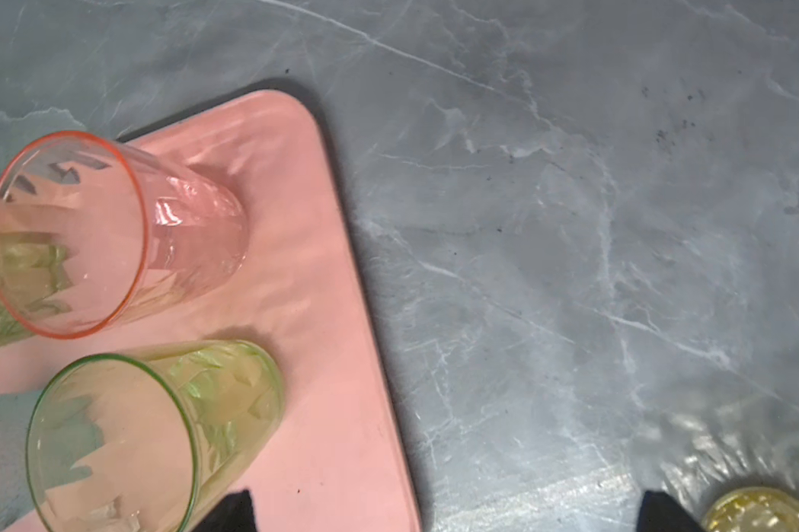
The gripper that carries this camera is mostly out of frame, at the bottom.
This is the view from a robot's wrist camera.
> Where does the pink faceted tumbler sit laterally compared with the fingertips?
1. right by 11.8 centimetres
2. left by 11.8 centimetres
2. left by 11.8 centimetres
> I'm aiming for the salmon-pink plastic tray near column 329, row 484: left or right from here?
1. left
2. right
1. left
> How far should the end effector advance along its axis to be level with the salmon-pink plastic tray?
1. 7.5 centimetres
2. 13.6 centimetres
2. 13.6 centimetres
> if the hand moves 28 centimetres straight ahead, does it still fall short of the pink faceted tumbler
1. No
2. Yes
1. No
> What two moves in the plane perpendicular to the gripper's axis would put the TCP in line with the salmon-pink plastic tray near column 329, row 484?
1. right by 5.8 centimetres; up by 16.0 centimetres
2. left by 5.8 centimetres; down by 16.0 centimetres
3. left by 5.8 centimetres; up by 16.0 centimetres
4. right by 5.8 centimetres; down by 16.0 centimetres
2. left by 5.8 centimetres; down by 16.0 centimetres
